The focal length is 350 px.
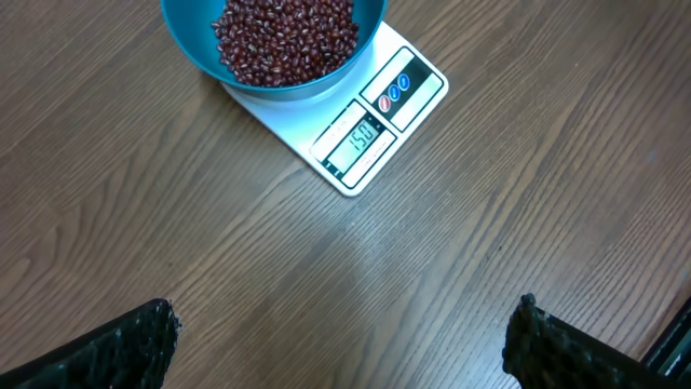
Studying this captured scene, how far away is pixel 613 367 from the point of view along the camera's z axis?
0.200 ft

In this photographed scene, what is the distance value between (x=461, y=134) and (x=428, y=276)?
0.472 feet

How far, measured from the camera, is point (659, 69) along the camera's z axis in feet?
1.198

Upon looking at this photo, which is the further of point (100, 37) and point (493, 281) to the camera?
point (100, 37)

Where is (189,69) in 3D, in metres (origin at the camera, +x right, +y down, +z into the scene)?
(-0.160, -0.128, 0.354)

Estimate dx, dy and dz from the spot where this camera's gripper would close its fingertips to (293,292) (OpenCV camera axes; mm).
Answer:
(-49, 56, 233)

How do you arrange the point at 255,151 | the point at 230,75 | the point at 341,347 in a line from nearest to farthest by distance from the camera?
1. the point at 230,75
2. the point at 341,347
3. the point at 255,151

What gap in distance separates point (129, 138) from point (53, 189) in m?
0.086

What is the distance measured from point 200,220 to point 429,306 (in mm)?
232

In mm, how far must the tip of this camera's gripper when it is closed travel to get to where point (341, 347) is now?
251

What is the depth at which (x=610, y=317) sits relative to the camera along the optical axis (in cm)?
33.2

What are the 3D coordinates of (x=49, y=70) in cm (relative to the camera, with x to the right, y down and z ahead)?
(-30.2, -12.7, 35.1)

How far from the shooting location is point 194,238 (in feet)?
1.090

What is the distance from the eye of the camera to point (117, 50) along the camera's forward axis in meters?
0.355

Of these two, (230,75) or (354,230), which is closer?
(230,75)

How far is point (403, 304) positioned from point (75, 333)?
0.304m

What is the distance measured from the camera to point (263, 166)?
0.342 meters

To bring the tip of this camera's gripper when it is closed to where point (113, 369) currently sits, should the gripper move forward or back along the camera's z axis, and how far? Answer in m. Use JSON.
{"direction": "back", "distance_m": 0.024}

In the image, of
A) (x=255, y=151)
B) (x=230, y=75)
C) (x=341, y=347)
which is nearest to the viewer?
(x=230, y=75)

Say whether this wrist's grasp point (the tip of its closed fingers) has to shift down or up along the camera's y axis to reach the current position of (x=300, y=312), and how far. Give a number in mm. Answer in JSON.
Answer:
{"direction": "down", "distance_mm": 75}

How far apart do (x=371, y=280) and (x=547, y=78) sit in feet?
0.904

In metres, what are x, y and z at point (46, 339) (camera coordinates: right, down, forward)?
(-0.274, 0.132, 0.317)

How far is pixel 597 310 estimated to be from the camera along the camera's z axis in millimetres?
332

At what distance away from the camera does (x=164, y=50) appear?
0.356 meters

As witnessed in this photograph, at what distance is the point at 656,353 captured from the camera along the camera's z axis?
0.324 meters

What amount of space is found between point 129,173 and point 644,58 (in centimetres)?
54.1

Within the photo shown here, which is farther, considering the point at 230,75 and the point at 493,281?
the point at 493,281
